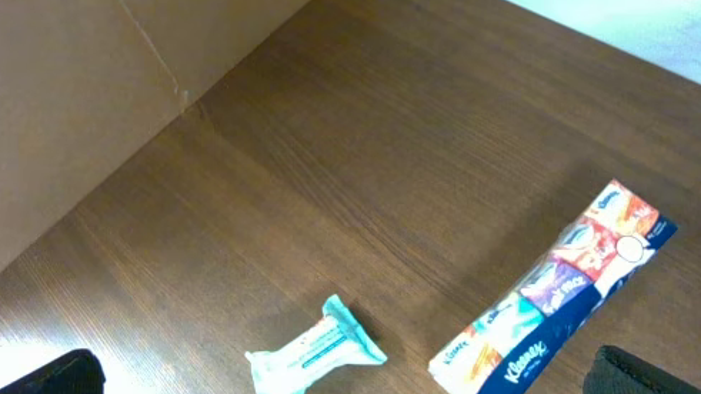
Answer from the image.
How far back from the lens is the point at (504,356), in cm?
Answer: 39.5 centimetres.
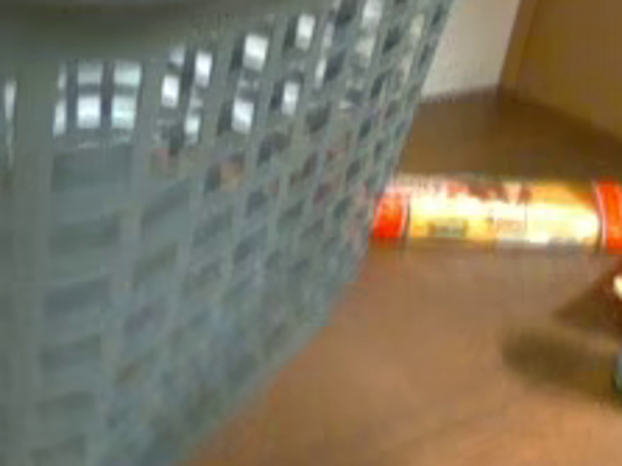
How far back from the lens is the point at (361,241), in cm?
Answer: 53.5 centimetres.
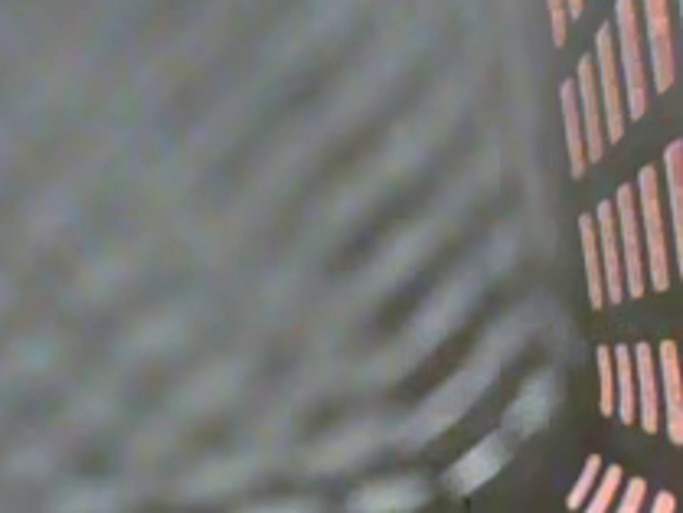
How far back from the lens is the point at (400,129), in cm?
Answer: 31.3 centimetres.
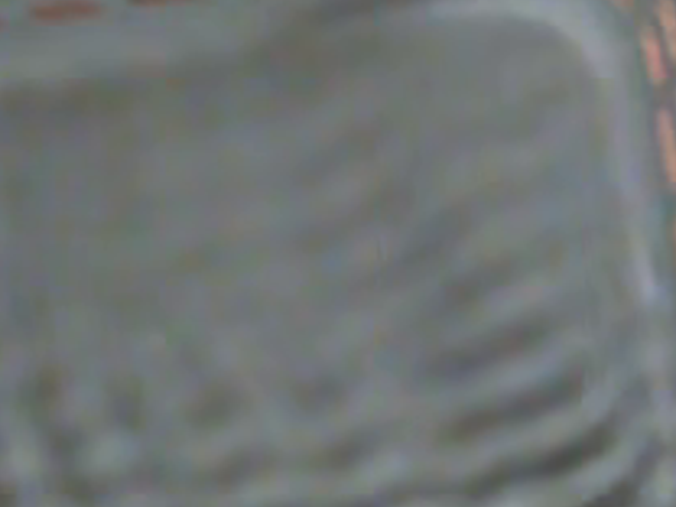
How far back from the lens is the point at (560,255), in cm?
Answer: 36.1 centimetres.
